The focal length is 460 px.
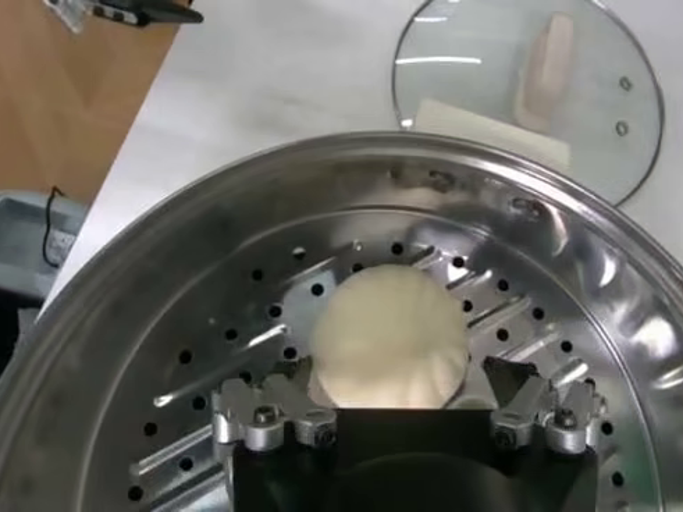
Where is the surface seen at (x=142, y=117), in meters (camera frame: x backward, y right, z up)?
(-0.439, -0.184, 0.129)

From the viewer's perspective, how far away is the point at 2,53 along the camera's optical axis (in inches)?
52.50

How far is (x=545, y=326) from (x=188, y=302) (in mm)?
187

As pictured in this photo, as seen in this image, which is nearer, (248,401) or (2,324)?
(248,401)

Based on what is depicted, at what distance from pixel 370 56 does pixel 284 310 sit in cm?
32.3

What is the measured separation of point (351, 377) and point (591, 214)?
132 millimetres

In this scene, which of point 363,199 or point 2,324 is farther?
point 2,324

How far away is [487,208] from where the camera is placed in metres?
0.219

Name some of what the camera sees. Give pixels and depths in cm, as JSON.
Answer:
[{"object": "smooth domed baozi", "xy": [390, 338], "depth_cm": 19.9}]

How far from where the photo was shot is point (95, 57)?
133.0cm

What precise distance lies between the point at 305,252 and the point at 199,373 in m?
0.081

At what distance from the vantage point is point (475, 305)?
0.793 ft

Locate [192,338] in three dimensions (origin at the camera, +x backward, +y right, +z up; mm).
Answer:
(-235, -74, -42)

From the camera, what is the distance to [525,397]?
161 millimetres

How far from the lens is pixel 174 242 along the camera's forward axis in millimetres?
192

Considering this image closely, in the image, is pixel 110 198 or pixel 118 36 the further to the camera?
pixel 118 36

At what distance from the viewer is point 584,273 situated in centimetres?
21.2

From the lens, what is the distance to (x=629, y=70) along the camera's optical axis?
45.7 cm
